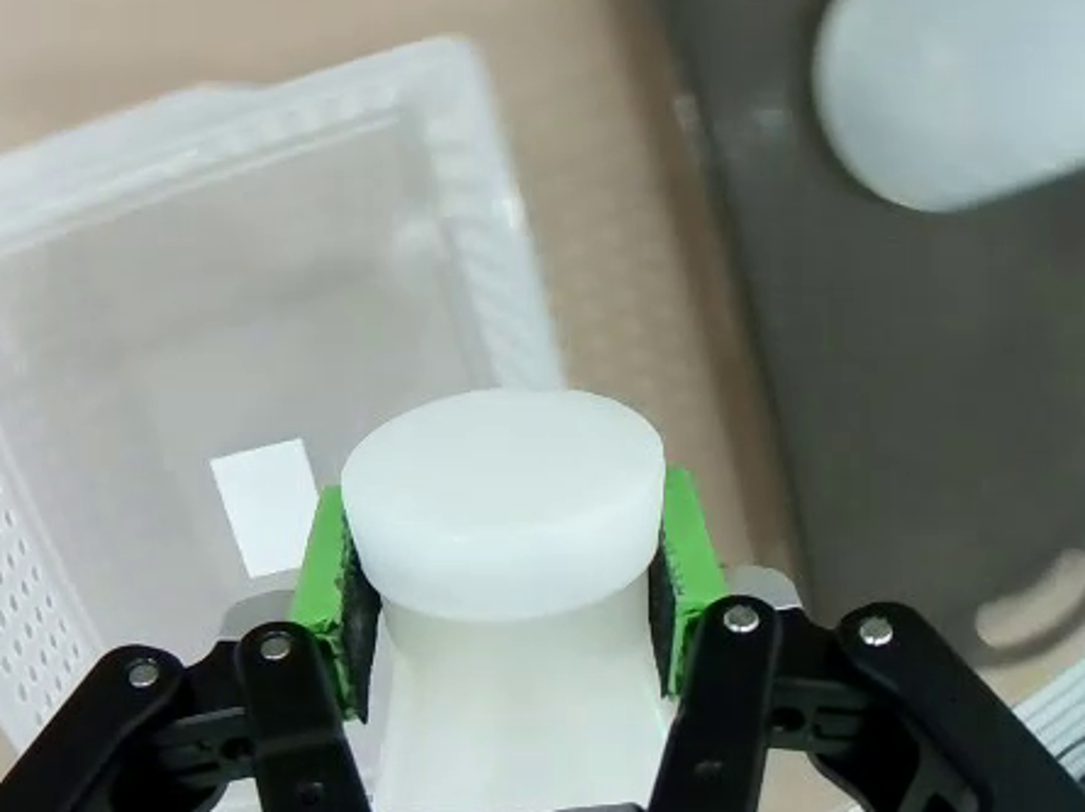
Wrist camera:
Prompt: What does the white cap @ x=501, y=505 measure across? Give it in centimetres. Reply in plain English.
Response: A grasp on the white cap @ x=501, y=505 requires a jaw opening of about 4.7 centimetres.

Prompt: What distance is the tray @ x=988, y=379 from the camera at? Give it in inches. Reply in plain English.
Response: The z-distance from the camera to the tray @ x=988, y=379 is 14.1 inches.

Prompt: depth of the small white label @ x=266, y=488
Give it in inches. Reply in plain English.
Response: The z-distance from the camera to the small white label @ x=266, y=488 is 12.6 inches.

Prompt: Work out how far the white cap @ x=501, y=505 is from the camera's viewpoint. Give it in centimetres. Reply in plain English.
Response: In camera coordinates, the white cap @ x=501, y=505 has a depth of 12.4 centimetres.

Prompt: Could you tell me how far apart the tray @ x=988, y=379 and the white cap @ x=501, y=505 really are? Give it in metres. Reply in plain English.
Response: Measured in 3D, the distance from the tray @ x=988, y=379 to the white cap @ x=501, y=505 is 0.331 metres.

